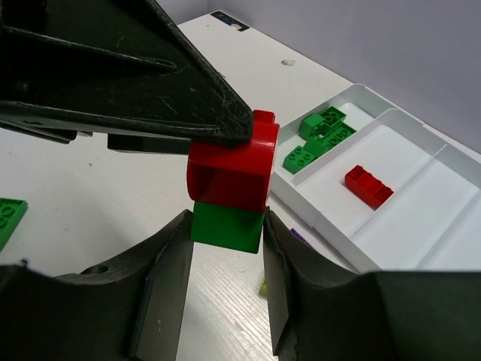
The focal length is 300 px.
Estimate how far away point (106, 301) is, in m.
0.050
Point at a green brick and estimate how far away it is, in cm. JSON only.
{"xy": [299, 158], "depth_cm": 43.4}
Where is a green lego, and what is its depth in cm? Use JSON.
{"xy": [226, 227], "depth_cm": 13.2}
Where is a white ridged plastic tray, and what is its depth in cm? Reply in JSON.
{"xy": [426, 229], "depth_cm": 39.8}
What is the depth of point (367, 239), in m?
0.382
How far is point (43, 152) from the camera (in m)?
0.431
